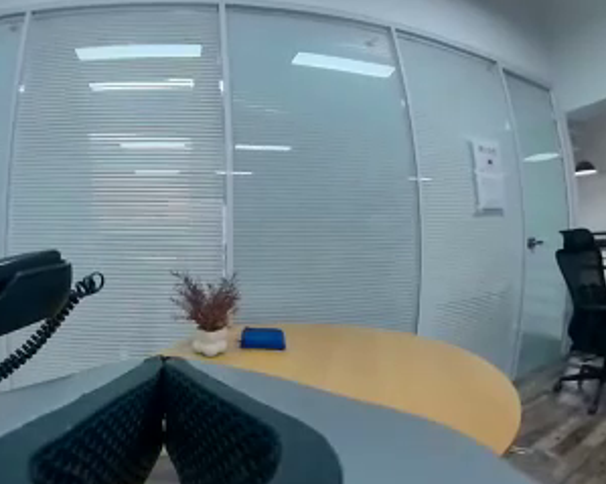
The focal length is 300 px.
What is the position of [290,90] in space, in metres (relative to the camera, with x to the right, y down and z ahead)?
(-0.021, -0.741, 1.453)

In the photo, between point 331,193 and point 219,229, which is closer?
point 219,229

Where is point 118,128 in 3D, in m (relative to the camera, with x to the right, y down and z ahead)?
(-0.778, -0.510, 1.116)

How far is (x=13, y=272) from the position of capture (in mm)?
154

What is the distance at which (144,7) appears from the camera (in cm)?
114.1

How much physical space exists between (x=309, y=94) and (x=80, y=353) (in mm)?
1662

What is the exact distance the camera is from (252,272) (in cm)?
138.5

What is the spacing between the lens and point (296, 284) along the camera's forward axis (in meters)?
1.474

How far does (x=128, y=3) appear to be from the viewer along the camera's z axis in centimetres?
108.9

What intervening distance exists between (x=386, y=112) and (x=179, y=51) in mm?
1130

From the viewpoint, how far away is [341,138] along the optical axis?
1.563 metres

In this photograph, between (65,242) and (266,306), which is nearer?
(65,242)

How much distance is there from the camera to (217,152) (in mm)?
1308

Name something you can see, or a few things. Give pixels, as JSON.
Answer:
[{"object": "coiled cord", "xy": [25, 359]}]

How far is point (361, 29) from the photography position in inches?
64.77

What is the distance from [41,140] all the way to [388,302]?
188.7 cm

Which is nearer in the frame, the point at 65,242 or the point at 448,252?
the point at 65,242

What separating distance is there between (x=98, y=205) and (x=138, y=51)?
78.5cm
